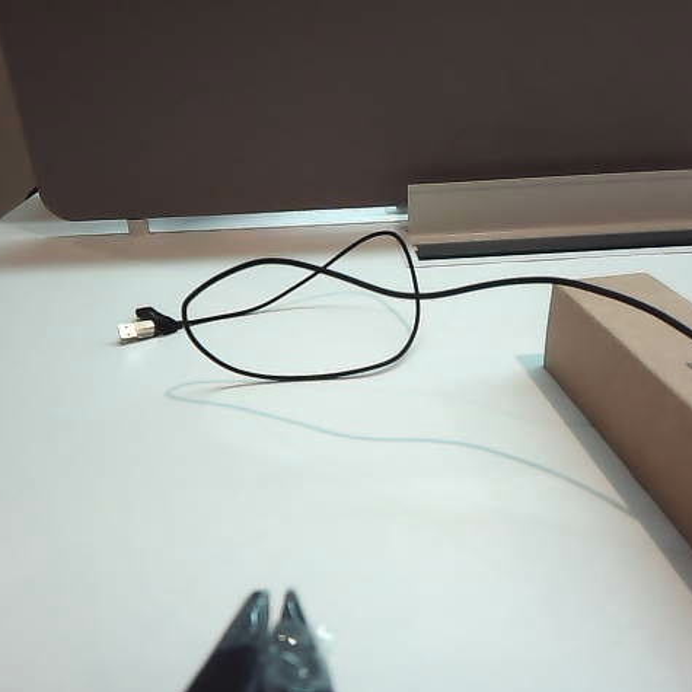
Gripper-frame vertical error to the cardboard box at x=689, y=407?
down: 0.092 m
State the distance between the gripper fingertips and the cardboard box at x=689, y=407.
0.273 m
